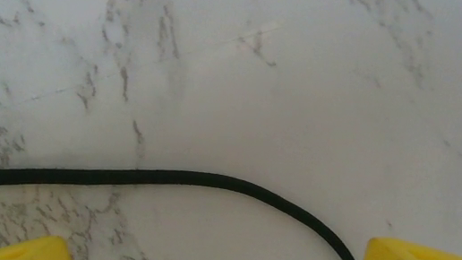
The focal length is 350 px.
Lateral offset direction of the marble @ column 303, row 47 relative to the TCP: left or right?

Right

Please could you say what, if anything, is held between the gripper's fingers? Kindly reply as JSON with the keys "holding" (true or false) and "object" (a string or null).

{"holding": false, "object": null}

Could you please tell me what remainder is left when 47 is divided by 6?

The remainder is 5, since 6 times 7 is 42.

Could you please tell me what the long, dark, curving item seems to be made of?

It seems to be made of a soft fabric or woven cord material.

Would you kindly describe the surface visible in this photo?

It is a pale, whitish surface with grey, marble-like veining.

